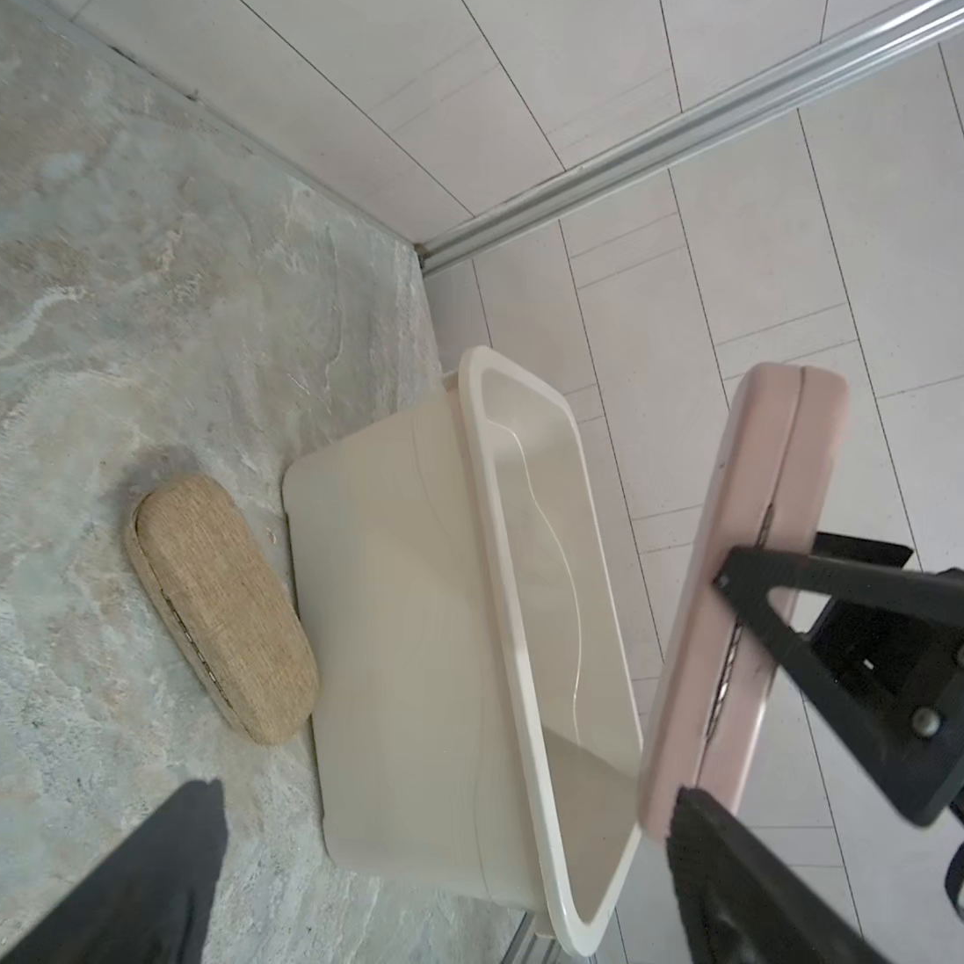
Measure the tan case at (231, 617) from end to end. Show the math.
True size ≈ 15.6 cm
Opposite edges: (156, 489), (298, 731)
Size in pixels = √((298 - 156)² + (731 - 489)²) = 281 px
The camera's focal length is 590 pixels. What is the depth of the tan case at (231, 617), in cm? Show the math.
Distance = focal length · true size / size in pixels = 590 · 15.6 / 281 = 32.8 cm
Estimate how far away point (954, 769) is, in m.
0.170
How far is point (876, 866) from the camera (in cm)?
58.1
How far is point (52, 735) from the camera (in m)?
0.264
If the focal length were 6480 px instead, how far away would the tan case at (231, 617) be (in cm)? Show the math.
Distance = focal length · true size / size in pixels = 6480 · 15.6 / 281 = 359.7 cm
